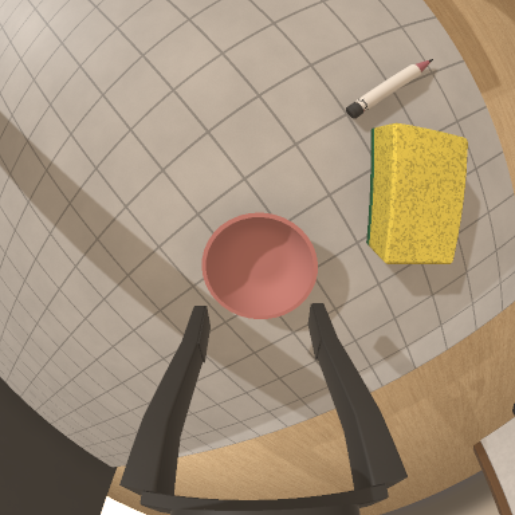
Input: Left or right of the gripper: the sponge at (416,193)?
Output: right
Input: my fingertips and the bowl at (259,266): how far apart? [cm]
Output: 5.7cm
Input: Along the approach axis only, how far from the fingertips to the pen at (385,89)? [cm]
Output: 6.7cm
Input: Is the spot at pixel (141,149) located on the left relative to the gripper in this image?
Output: yes
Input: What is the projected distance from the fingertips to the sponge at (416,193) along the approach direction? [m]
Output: 0.025m
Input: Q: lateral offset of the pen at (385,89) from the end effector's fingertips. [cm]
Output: 8.7cm right
